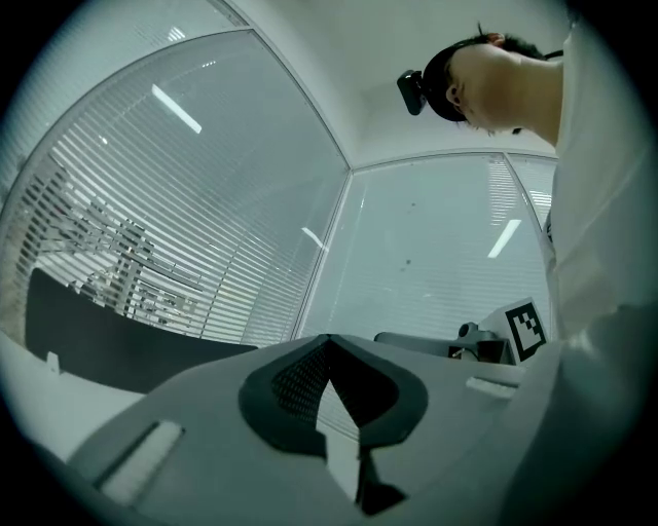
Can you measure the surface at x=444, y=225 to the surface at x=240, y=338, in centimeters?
About 112.5 cm, straight-line.

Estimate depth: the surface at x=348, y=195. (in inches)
About 44.8 in from the camera.

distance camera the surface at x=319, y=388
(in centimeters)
It's 8.9 cm away.

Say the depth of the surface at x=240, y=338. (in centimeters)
I'd estimate 55.8 cm.

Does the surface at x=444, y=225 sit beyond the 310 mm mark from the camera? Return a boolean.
true

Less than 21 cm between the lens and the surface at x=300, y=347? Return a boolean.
true

